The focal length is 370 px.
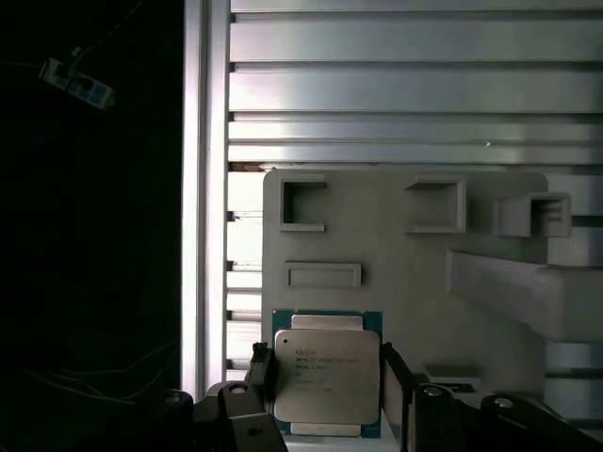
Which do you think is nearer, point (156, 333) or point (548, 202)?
point (548, 202)

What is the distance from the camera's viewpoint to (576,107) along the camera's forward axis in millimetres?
284

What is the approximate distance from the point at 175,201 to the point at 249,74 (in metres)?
0.90

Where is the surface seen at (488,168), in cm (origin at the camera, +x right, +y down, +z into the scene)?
(14.7, -5.1, 29.0)

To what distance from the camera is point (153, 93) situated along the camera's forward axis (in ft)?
3.69

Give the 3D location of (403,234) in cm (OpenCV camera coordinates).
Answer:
(7.9, 0.1, 28.5)

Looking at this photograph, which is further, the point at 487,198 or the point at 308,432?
the point at 487,198

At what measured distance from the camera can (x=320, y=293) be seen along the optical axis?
28.8cm

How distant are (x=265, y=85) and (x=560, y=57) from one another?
0.23 metres

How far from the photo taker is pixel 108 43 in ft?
3.70

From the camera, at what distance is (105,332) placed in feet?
3.77

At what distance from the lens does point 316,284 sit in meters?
0.28

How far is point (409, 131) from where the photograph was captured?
29.1 centimetres

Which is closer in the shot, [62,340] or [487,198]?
[487,198]

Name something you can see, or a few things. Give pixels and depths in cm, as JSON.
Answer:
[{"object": "cpu", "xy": [327, 384], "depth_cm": 14.9}, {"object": "grey fixture", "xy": [405, 283], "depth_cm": 28.6}]

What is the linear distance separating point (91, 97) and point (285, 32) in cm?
107.3

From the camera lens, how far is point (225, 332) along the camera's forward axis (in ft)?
0.99

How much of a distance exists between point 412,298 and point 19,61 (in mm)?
1405
